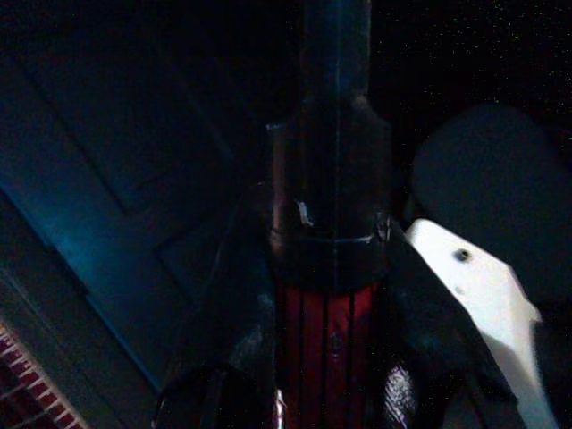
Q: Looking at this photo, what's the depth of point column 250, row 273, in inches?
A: 2.5
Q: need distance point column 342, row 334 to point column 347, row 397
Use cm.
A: 1.3
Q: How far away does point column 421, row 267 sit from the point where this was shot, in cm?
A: 6.7
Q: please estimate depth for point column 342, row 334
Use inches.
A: 2.5
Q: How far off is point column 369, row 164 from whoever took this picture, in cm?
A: 6.0
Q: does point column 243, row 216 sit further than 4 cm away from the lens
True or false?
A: True
